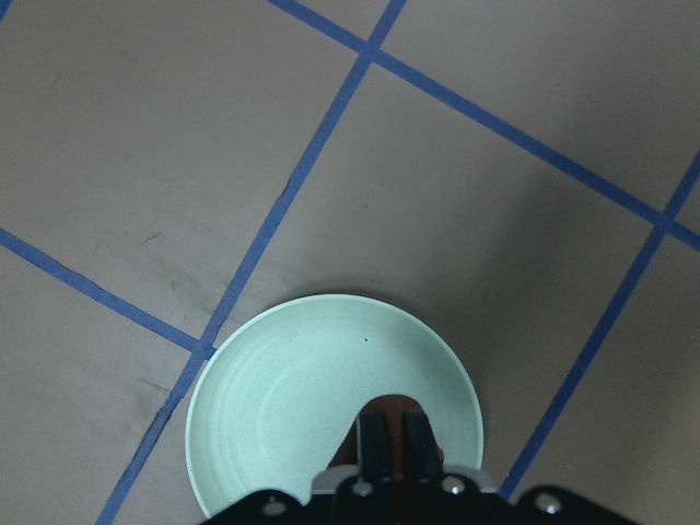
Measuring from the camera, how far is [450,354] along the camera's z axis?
1.106 ft

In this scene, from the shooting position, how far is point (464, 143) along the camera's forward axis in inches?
14.08

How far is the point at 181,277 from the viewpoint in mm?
361

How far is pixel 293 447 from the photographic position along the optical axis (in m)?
0.36

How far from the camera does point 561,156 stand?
358 mm

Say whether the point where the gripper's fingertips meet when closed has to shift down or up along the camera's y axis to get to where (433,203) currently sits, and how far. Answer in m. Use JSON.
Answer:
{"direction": "up", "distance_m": 0.099}

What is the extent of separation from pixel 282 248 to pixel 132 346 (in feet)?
0.42

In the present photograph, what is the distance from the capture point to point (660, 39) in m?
0.35

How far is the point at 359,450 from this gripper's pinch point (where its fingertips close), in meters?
0.03

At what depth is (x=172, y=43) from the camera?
35.5 centimetres

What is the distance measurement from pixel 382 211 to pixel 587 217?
0.15 m

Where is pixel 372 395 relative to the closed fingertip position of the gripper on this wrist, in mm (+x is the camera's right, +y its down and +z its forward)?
(1, 37, 201)

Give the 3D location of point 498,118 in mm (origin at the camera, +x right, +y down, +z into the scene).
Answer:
(101, -101, 357)

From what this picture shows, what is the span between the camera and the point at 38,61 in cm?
35.6

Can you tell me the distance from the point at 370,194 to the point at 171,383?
19.7 centimetres

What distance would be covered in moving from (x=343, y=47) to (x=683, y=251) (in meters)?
0.28

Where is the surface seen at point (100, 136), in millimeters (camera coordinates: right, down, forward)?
(-180, -89, 358)

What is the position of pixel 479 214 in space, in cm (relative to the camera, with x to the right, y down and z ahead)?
(8.9, -3.3, 35.9)

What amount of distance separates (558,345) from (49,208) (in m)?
0.38

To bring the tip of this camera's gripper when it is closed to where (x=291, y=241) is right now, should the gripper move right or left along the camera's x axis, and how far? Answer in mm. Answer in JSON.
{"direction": "left", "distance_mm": 57}

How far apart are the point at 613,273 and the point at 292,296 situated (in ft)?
0.75

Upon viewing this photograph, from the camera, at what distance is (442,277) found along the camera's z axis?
1.184ft
